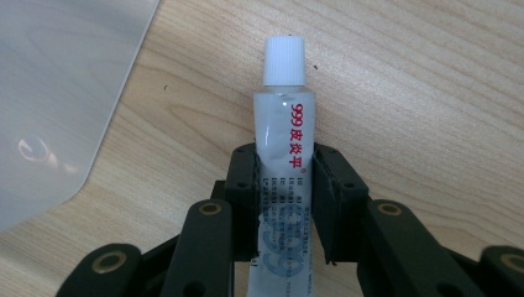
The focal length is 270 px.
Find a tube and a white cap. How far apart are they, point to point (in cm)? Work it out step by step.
Tube: pixel (284, 102), depth ≈ 7.7 cm
White cap: pixel (284, 71), depth ≈ 7.8 cm
Gap in the image plane ≈ 0.9 cm
Depth gap = 7.8 - 7.7 = 0.1 cm
Straight-line distance = √(gap in the image plane² + depth gap²) = √(0.9² + 0.1²) = 0.9 cm
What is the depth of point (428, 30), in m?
0.10
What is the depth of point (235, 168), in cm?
7.9
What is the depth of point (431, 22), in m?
0.10
